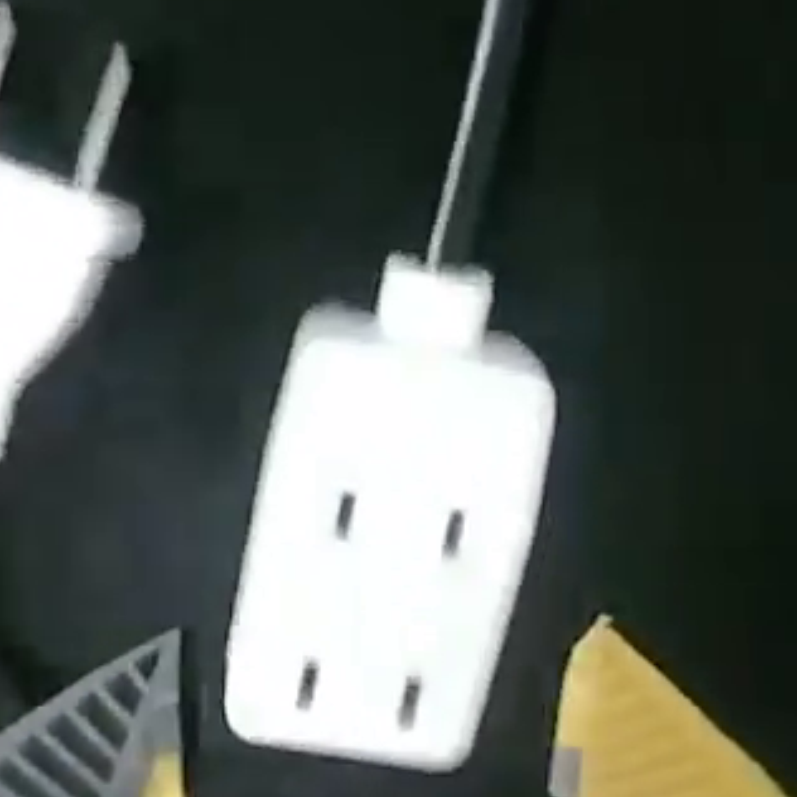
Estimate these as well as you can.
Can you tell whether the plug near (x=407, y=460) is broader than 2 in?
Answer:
no
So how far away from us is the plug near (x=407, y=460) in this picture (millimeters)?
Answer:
117
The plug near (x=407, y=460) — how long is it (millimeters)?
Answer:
55
